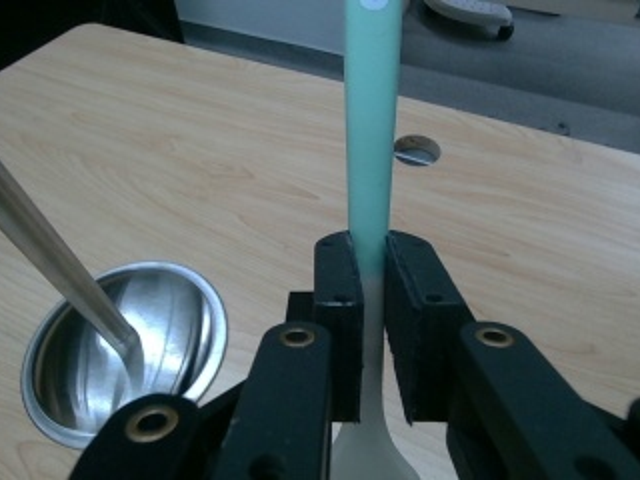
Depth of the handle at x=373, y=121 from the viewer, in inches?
The camera is 3.3 in from the handle at x=373, y=121.
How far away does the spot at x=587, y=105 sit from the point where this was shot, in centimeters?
About 147.5 cm from the camera.
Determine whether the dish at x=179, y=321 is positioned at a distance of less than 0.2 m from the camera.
No.
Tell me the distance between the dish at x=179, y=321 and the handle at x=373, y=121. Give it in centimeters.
29.2 cm or so.
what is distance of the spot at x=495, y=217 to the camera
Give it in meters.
Roughly 0.389 m.
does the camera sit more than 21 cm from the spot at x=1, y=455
Yes.
